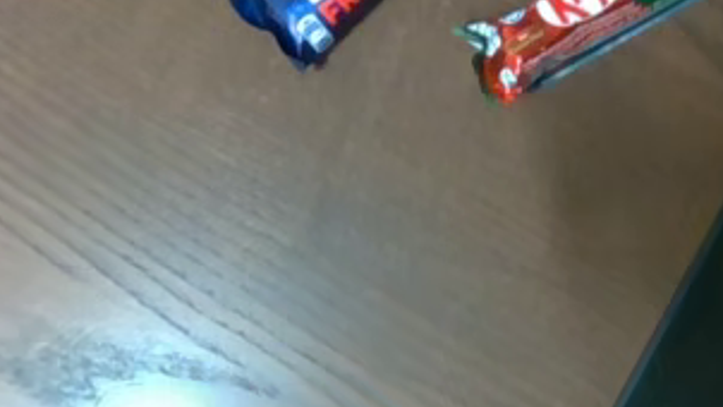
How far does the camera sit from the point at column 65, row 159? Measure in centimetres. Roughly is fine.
The depth is 31 cm.
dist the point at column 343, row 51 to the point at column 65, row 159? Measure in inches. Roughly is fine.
Looks like 4 in.
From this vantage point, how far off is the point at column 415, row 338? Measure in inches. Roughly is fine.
About 12 in.
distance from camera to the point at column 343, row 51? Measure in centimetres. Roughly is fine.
I'd say 30 cm.
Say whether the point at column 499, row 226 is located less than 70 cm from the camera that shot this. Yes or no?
Yes.
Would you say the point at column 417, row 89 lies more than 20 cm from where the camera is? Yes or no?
Yes.
